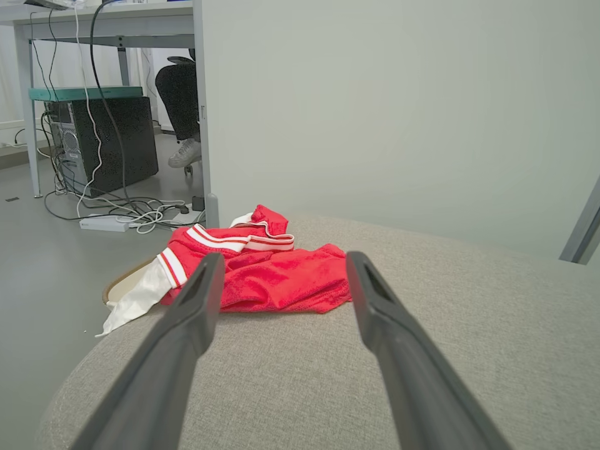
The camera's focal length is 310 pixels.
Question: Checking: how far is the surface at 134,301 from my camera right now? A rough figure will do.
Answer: 332 millimetres

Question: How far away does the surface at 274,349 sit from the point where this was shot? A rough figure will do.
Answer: 273 millimetres

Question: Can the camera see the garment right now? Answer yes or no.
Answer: Yes

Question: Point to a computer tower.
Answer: 105,144

